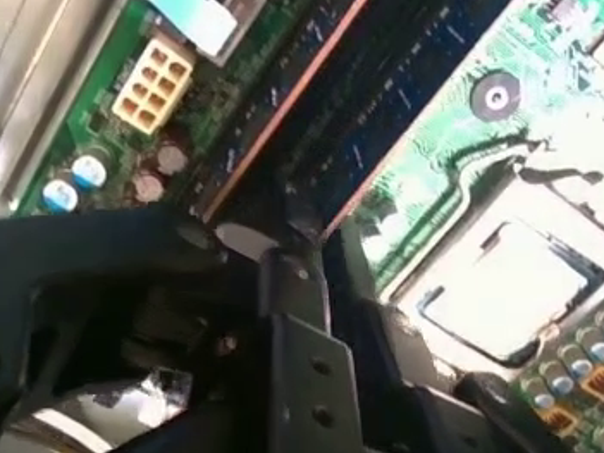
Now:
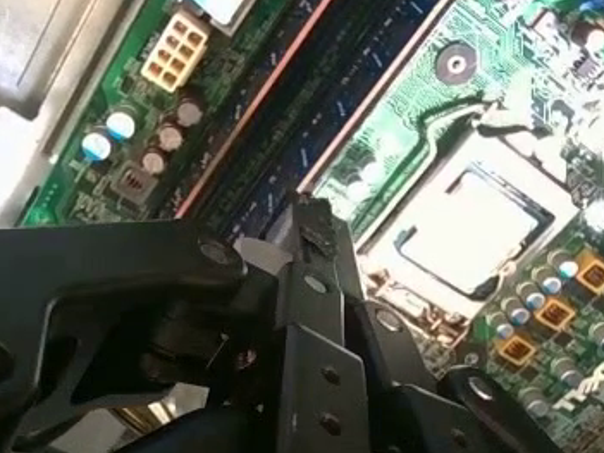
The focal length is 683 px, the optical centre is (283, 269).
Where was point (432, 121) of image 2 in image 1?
[466, 164]
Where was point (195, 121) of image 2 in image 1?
[178, 168]
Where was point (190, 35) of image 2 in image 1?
[171, 65]
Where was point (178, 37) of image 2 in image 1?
[156, 68]
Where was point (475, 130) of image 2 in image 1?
[517, 174]
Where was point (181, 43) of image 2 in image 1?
[160, 76]
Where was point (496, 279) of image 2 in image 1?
[536, 344]
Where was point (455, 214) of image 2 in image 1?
[490, 272]
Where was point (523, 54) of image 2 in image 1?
[578, 85]
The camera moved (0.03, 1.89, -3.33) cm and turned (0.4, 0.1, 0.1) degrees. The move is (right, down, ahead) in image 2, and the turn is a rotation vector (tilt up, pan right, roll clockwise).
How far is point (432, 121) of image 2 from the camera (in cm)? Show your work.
Match in image 1: (466, 164)
Lens distortion: small
Without the rotation = (466, 164) rotated by (-0.4, -0.1, -0.1) degrees = (464, 169)
Disparity in y = 169 - 121 = 48 px
Pixels from centre = 169 - 269 = -100 px
Depth = (focal length * move down - pixels from centre * move ahead) / disparity = (683 * 1.89 - (-100) * (-3.33)) / 48 = (1290.87 - 333) / 48 = 957.87 / 48 = 20.0 cm
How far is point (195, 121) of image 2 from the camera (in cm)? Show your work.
Match in image 1: (178, 168)
Lens distortion: small
Without the rotation = (178, 168) rotated by (-0.4, -0.1, -0.1) degrees = (177, 173)
Disparity in y = 173 - 121 = 52 px
Pixels from centre = 173 - 269 = -96 px
Depth = (focal length * move down - pixels from centre * move ahead) / disparity = (683 * 1.89 - (-96) * (-3.33)) / 52 = (1290.87 - 319.68) / 52 = 971.19 / 52 = 18.7 cm
